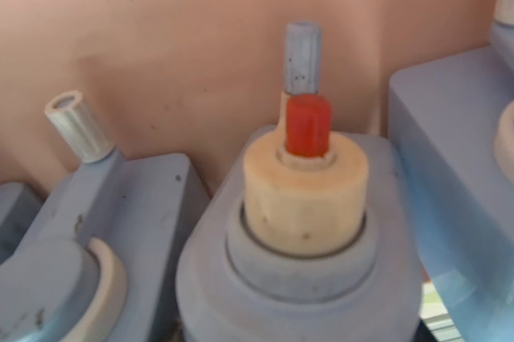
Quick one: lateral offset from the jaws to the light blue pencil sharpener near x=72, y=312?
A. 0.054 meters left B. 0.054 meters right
A.
